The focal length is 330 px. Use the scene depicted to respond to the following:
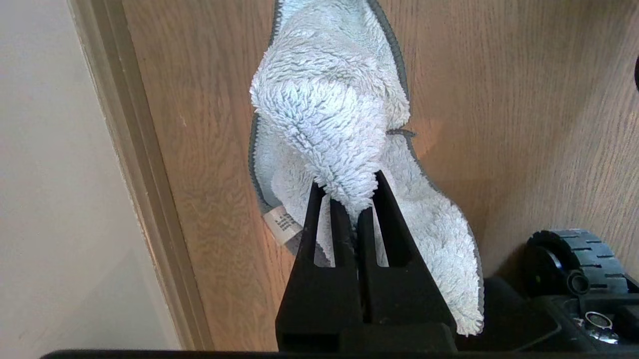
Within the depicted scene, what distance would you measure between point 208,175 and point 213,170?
0.043ft

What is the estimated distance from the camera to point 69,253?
0.35m

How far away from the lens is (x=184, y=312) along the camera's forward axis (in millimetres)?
580

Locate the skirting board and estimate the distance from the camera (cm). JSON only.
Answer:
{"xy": [134, 164], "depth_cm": 44.5}

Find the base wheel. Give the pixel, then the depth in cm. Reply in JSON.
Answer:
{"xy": [574, 259], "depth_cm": 42.4}

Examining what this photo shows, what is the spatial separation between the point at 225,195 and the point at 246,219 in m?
0.05

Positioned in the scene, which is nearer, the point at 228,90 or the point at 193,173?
the point at 228,90

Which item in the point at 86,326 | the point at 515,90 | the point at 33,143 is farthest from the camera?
the point at 515,90

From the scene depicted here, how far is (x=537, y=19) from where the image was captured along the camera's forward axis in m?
0.40

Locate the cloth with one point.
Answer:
(324, 114)

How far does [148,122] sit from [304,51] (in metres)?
0.43

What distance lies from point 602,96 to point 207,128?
1.824 feet

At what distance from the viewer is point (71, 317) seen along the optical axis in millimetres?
352

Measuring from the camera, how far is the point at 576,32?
1.335ft

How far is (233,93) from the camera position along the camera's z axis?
0.46m

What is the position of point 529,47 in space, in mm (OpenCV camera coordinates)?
(272, -177, 416)

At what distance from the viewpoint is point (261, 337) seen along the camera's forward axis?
67.1cm

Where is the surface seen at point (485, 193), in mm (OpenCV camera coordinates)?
(258, 15, 502)

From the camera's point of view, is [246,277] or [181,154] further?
[246,277]

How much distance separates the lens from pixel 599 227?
1.703 feet
